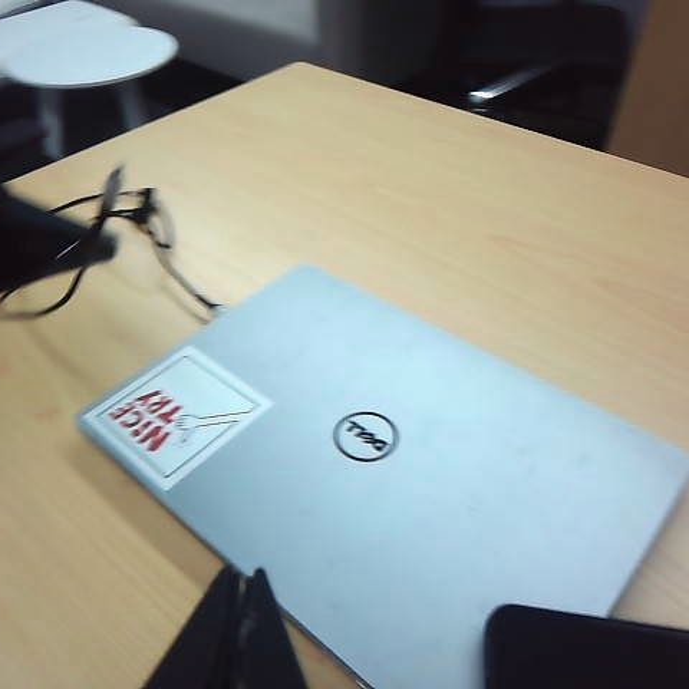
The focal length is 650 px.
is the gripper right of the laptop
Reply YES or NO.
Answer: NO
lateral offset of the phone from the gripper fingers? (Unit: centimetres)
Answer: right by 11.1 cm
What's the tool-frame vertical offset between the gripper's line and the phone? (Unit: centimetres)
Answer: down by 19.5 cm
How far forward is the phone, measured from the fingertips along where the gripper points? (Unit: centimetres)
Answer: 12.3 cm
